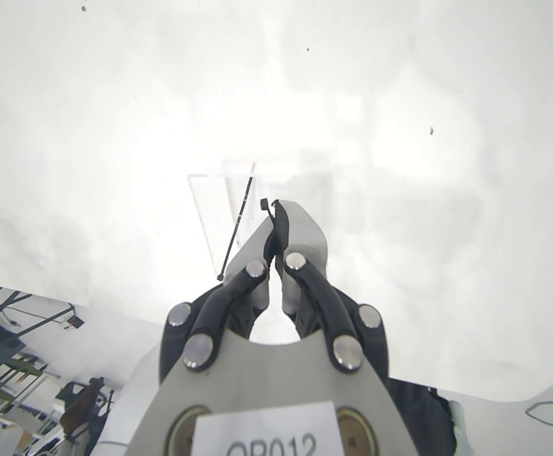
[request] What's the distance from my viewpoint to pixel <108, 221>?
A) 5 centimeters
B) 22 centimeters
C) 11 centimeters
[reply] B
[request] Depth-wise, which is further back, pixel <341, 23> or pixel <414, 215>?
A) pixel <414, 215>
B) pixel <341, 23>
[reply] A
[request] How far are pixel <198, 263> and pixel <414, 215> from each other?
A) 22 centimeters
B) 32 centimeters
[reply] A
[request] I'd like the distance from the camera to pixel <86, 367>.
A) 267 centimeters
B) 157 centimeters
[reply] A
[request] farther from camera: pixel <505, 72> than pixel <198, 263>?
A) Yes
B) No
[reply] B
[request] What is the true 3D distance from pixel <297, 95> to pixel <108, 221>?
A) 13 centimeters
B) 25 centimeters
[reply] B
